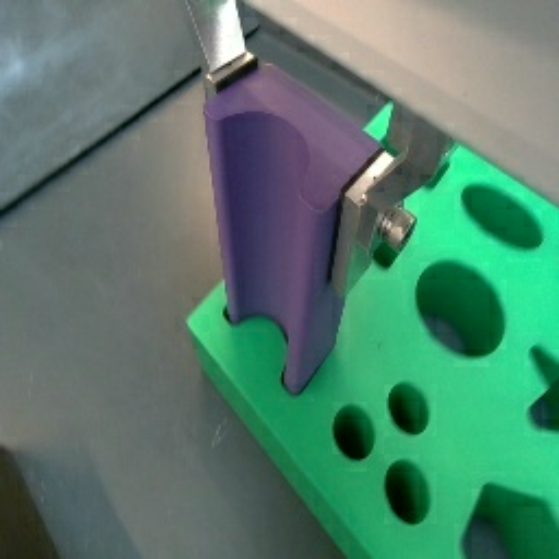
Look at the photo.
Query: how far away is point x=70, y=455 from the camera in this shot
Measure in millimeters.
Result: 223 millimeters
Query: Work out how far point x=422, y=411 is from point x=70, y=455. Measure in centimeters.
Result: 22.2 centimeters
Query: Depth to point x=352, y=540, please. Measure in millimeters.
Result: 163 millimeters
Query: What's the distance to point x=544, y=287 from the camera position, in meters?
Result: 0.213 meters
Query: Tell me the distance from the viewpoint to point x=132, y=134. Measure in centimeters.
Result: 36.7 centimeters
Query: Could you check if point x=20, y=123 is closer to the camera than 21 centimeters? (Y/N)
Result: N
